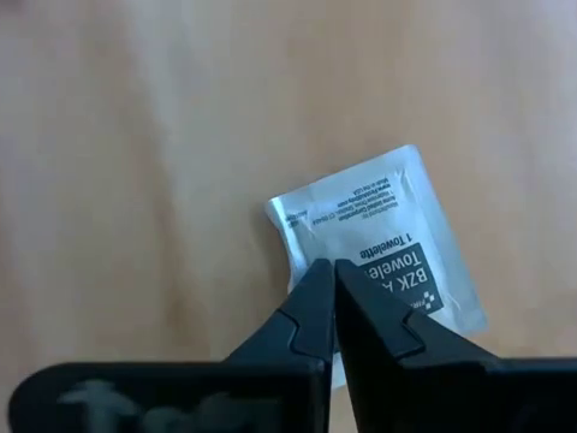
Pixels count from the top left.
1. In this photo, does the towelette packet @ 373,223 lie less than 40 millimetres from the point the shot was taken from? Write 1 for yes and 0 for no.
0
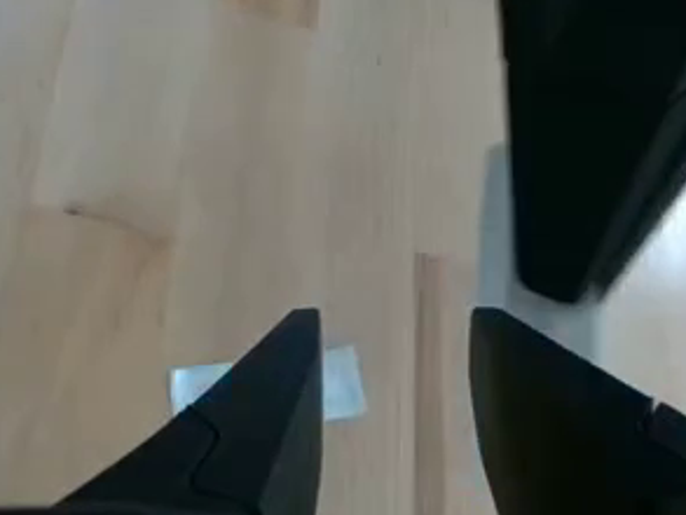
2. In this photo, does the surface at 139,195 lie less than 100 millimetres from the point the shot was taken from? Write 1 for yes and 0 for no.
0
